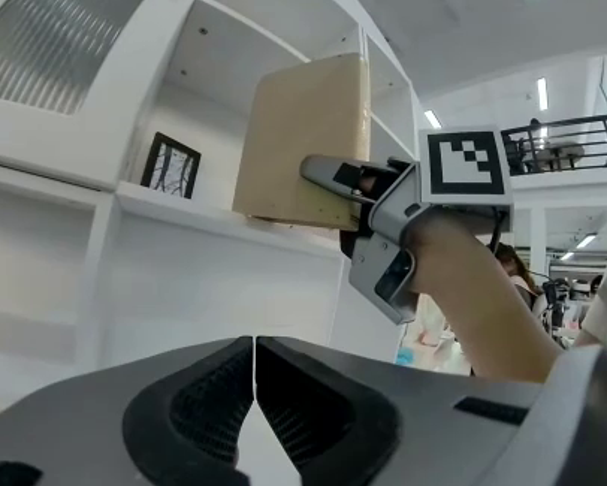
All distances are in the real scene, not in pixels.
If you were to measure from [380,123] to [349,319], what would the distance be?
59.2 centimetres

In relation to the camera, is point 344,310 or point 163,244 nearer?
point 163,244

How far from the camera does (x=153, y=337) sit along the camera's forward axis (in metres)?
0.40

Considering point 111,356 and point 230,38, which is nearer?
point 230,38

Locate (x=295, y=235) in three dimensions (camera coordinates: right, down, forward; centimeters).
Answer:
(-1.2, -1.1, 34.3)

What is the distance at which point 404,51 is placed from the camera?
12.588 ft

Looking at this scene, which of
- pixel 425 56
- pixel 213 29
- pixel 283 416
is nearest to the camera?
pixel 283 416

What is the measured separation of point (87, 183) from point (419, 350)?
1538mm

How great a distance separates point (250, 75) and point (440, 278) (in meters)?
0.47

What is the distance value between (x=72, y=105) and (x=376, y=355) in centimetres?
84.2

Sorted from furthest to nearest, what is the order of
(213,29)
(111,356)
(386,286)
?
(111,356) → (213,29) → (386,286)

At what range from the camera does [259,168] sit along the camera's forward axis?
282 millimetres

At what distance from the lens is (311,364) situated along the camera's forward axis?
8.6cm

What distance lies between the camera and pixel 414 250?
0.18m

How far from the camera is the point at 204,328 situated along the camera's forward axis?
0.48 metres

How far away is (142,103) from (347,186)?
0.23 meters

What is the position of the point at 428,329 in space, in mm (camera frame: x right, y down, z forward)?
(758, 517, 1294)

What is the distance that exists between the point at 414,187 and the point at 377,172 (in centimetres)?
3.8

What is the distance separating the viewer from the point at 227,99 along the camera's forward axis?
1.501 ft

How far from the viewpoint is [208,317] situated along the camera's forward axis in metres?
0.48

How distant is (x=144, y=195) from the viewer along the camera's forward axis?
19.4 centimetres

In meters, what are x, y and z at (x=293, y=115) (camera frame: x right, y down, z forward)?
(-0.007, -0.160, 0.261)

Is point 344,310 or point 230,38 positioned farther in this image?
point 344,310
